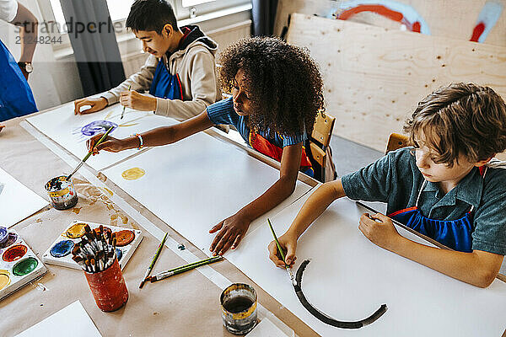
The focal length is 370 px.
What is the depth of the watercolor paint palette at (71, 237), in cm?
88.4
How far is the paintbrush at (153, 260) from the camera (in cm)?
84.4
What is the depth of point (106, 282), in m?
0.72
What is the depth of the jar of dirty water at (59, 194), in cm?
100.3
